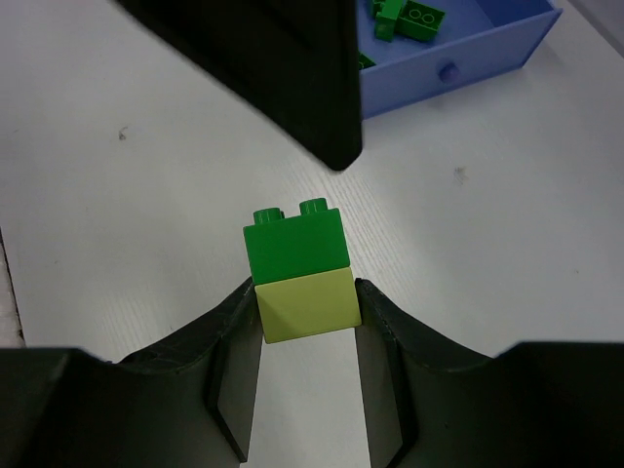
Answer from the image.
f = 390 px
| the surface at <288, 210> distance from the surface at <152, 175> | 144 millimeters |
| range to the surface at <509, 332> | 335 millimeters |
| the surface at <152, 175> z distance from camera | 390 millimeters |
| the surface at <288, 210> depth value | 376 millimeters |
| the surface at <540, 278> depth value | 352 millimeters |
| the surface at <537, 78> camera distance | 431 millimeters |
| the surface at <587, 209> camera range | 375 millimeters |
